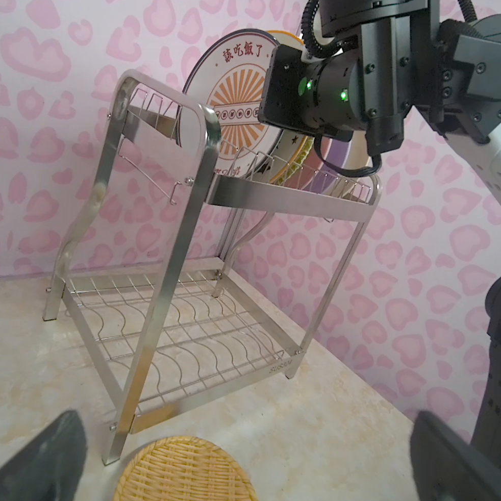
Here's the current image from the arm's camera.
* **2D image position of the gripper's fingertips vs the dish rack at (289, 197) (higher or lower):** Lower.
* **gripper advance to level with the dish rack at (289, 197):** 31.7 cm.
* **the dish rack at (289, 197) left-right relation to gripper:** Right.
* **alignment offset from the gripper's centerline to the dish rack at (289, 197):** Right by 5.2 cm / down by 5.8 cm.
